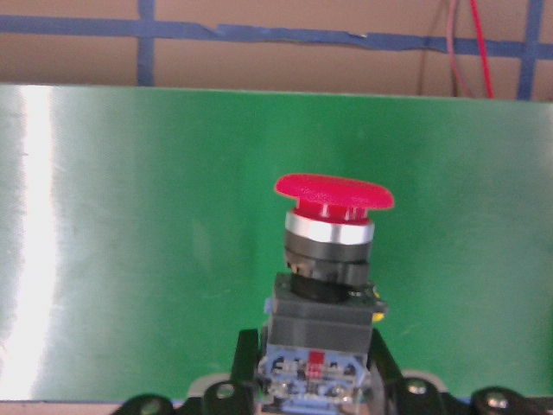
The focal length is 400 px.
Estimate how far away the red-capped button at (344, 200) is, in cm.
14.0
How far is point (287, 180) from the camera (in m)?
0.142
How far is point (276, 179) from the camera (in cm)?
18.9
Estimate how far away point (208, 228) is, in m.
0.191
